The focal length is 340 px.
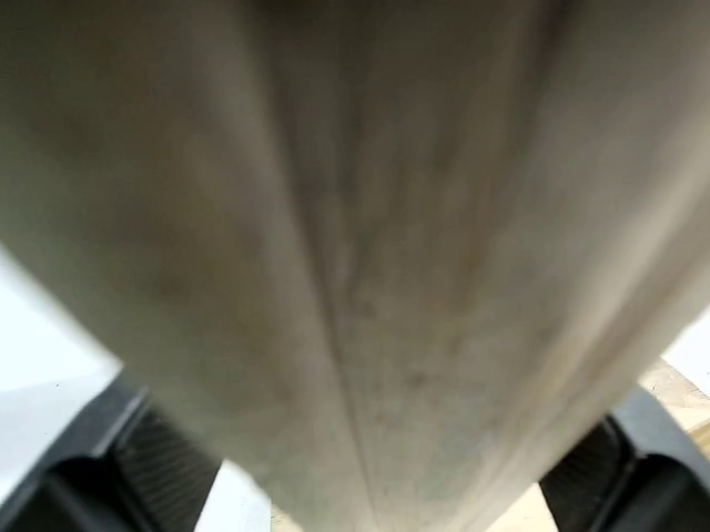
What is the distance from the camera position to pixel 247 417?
0.060 m

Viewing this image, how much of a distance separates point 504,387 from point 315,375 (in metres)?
0.032

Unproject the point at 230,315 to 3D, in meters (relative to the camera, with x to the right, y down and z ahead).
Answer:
(-0.021, 0.005, 0.053)

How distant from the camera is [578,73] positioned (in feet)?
0.137

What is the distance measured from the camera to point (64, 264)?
0.166 ft

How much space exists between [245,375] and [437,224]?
4.0 centimetres

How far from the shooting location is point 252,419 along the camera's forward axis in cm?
6.0

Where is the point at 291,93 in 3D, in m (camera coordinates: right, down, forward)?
(-0.009, -0.024, 0.042)

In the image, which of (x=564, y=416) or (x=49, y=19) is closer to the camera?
(x=49, y=19)

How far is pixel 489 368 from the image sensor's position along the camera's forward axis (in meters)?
0.056

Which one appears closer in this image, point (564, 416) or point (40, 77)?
point (40, 77)

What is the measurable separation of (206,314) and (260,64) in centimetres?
3.6

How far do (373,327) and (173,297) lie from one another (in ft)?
0.103

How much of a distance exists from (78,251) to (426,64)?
5.5 cm

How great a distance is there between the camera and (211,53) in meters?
0.041

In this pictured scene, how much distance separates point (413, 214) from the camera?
4.8 centimetres

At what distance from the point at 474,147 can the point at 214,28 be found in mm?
35

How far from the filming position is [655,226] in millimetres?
50

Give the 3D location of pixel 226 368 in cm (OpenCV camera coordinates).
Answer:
(-2.4, 1.4, 5.6)

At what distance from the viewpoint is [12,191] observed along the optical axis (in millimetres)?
44
